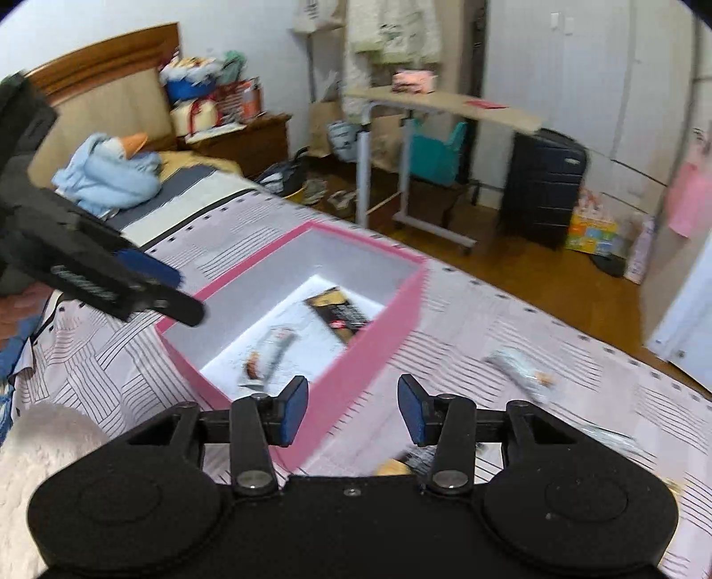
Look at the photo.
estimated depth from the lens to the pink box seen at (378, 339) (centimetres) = 36.3
